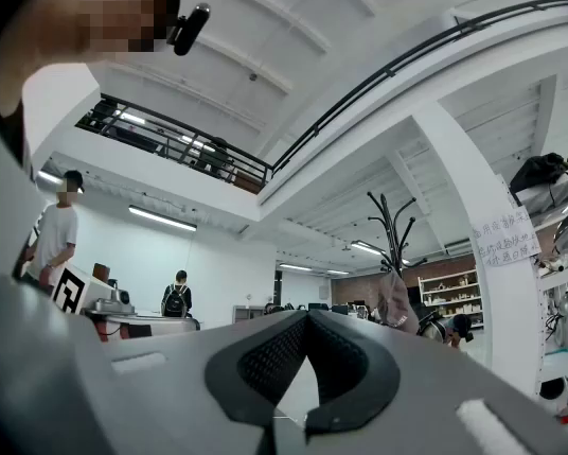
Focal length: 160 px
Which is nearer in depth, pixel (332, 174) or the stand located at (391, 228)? the stand located at (391, 228)
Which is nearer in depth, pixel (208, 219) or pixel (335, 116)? pixel (335, 116)
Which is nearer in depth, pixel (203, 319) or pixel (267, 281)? pixel (203, 319)
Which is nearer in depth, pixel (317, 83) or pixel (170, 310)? pixel (170, 310)
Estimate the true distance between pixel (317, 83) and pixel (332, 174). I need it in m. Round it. 2.8 metres
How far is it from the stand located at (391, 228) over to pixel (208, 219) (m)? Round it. 3.1 metres
